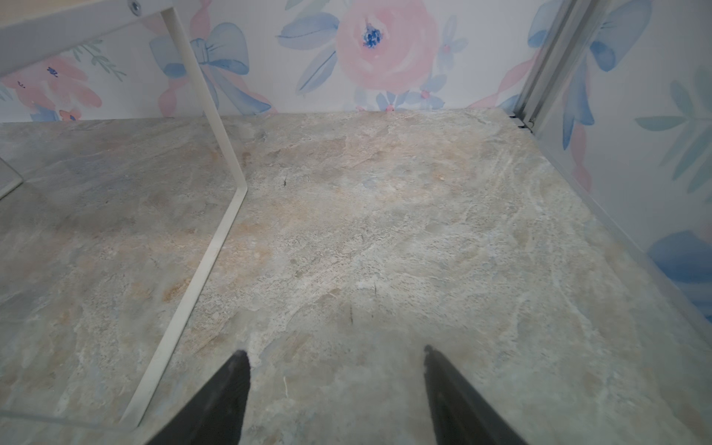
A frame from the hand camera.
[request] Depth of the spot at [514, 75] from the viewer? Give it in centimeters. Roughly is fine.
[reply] 38 centimeters
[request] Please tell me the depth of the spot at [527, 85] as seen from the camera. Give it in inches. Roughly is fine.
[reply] 15 inches
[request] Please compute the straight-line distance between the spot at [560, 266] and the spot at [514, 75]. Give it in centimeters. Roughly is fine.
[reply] 31 centimeters
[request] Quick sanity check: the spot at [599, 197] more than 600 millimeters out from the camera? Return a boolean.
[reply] false
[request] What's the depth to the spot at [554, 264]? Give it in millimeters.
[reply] 207 millimeters
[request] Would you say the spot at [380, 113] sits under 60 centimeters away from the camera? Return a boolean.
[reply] true
